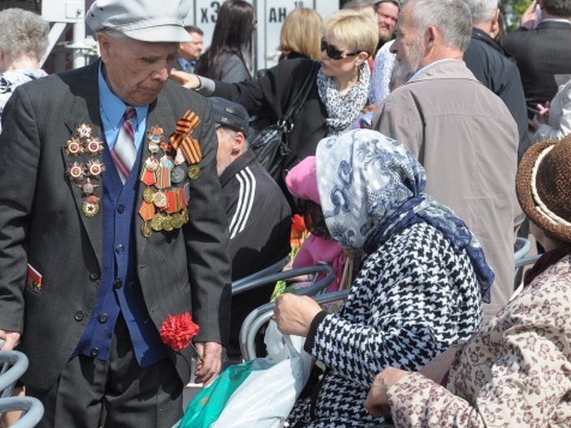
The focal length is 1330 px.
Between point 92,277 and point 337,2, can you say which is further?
point 337,2

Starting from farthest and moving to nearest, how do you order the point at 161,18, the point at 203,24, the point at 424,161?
the point at 203,24, the point at 424,161, the point at 161,18

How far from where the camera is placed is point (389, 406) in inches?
123

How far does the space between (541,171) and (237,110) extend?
264cm

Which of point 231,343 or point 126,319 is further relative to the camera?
point 231,343

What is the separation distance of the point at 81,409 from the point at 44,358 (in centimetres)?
19

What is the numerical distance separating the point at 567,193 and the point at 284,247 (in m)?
2.45

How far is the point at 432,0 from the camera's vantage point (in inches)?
204

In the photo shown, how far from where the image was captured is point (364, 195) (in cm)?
364

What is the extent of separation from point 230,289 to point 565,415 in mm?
1544

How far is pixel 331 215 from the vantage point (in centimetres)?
370

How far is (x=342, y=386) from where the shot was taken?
370 cm

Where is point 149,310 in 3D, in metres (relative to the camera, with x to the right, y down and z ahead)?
(-0.40, 0.28, 3.87)

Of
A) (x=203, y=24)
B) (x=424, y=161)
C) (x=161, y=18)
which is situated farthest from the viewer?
(x=203, y=24)

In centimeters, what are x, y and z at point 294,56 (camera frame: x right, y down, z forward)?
(6, -99, 831)

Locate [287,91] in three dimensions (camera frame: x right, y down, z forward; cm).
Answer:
(1, -67, 721)

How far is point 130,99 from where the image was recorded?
390 cm

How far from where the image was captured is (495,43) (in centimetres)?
699

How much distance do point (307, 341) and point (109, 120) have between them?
0.91m

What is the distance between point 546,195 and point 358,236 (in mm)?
734

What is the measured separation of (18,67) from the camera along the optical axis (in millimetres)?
6606

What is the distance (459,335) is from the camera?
3504mm

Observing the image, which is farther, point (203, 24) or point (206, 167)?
point (203, 24)
